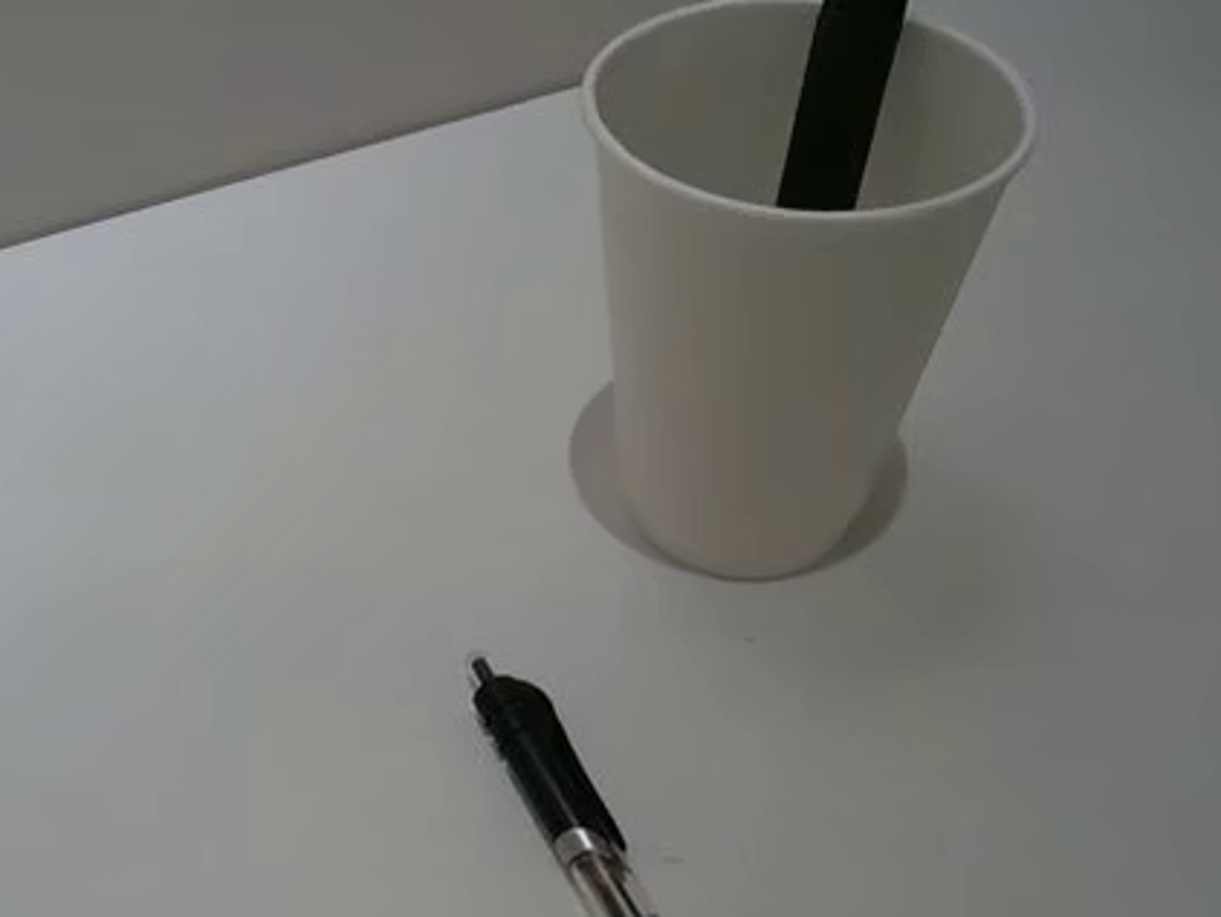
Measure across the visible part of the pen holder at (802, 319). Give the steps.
Actual span ≈ 7.1 cm
Edge pixels: (605, 269), (975, 251)
Span in the image = √((975 - 605)² + (269 - 251)²) = 370 px
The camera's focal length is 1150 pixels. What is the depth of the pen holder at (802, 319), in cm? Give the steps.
Distance from the camera = focal length · actual span / span in the image = 1150 · 7.1 / 370 = 22.1 cm
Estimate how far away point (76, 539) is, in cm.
29.5
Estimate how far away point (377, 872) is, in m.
0.240
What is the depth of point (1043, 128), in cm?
41.9
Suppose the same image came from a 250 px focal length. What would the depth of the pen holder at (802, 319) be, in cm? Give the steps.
Distance from the camera = focal length · actual span / span in the image = 250 · 7.1 / 370 = 4.8 cm
